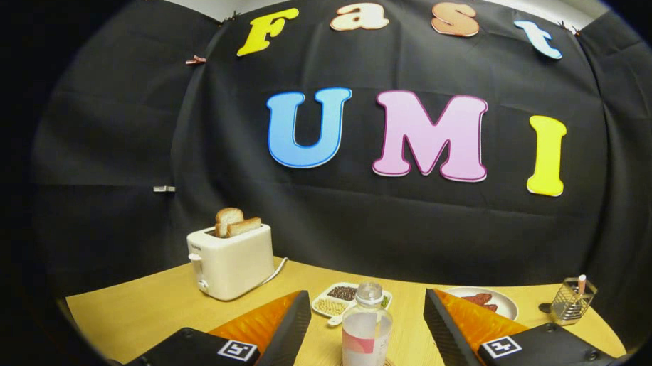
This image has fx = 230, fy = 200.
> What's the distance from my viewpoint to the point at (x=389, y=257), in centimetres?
Approximately 66.7 cm.
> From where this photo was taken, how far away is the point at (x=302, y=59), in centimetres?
Approximately 79.4 cm.
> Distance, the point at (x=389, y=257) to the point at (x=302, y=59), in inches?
Approximately 34.8 in.
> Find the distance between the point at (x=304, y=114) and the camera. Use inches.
Approximately 30.6 in.
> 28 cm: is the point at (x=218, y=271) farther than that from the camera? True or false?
True.
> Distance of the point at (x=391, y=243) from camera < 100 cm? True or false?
True.
